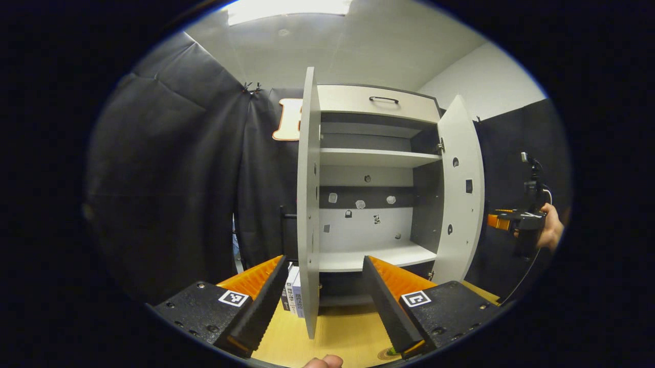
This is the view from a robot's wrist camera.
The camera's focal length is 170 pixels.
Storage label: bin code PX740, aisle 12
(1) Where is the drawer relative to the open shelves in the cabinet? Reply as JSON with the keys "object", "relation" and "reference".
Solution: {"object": "drawer", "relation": "above", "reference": "open shelves"}
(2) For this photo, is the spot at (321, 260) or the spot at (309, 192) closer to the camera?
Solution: spot at (309, 192)
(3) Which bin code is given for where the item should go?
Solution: The bin code given is PX740.
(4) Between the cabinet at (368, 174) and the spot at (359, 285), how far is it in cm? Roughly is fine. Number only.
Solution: 61
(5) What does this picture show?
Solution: A wide-angle view from a gripper with two orange-lined fingers facing an open cabinet with shelves, with dark curtains around it and a person's hand at the right edge.
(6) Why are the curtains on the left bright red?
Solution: The curtains on the left aren't red; they are black.
